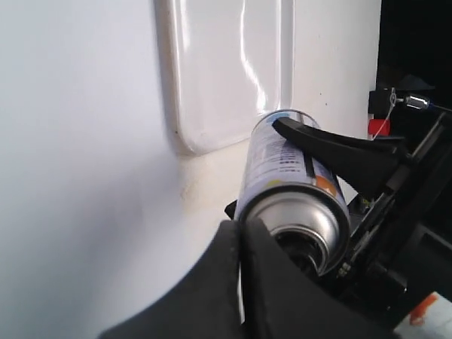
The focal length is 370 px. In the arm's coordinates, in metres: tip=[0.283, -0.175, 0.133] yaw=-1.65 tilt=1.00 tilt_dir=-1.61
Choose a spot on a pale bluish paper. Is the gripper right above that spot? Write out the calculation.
Pale bluish paper: at (76, 148)
Spot straight below the gripper: (1, 171)
Gap right in the image ≈ 0.044 m
Gap up in the image ≈ 0.002 m
Image right, in the arm's axes = (cos(yaw), sin(yaw)) = (cos(-1.65), sin(-1.65)) = (-0.079, -0.997)
Image up, in the arm's axes = (-sin(yaw), cos(yaw)) = (0.997, -0.079)
Move = gap right × image right + gap up × image up = 0.044 × (-0.079, -0.997) + 0.002 × (0.997, -0.079) = (-0.001, -0.044) m
Target = tip + move = (0.283, -0.175) + (-0.001, -0.044) = (0.282, -0.219) m
Distance to move = √((-0.001)² + (-0.044)²) = 0.044 m
Lined up (within 0.02 m)? 0.044 ≥ 0.02, so no
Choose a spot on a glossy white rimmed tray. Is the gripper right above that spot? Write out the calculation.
Glossy white rimmed tray: at (225, 65)
Spot straight below the gripper: (1, 171)
Gap right in the image ≈ 0.199 m
Gap up in the image ≈ 0.045 m
Image right, in the arm's axes = (cos(yaw), sin(yaw)) = (cos(-1.65), sin(-1.65)) = (-0.079, -0.997)
Image up, in the arm's axes = (-sin(yaw), cos(yaw)) = (0.997, -0.079)
Move = gap right × image right + gap up × image up = 0.199 × (-0.079, -0.997) + 0.045 × (0.997, -0.079) = (0.029, -0.202) m
Target = tip + move = (0.283, -0.175) + (0.029, -0.202) = (0.312, -0.377) m
Distance to move = √(0.029² + (-0.202)²) = 0.204 m
Lined up (within 0.02 m)? 0.204 ≥ 0.02, so no
